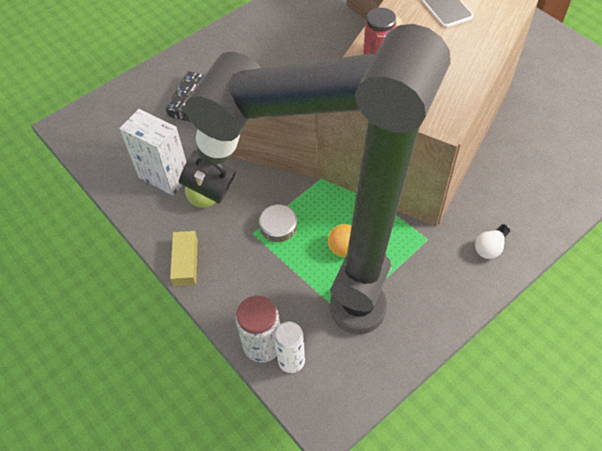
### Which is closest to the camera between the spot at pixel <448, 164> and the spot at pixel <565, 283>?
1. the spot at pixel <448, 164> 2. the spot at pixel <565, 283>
1

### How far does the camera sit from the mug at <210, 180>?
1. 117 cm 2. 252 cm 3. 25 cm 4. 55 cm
1

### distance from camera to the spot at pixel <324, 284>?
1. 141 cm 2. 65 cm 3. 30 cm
1

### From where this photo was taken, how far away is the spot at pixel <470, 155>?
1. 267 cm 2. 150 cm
2

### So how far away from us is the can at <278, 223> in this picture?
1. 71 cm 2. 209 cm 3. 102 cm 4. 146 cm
4

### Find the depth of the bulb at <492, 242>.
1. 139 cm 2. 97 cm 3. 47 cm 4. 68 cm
1

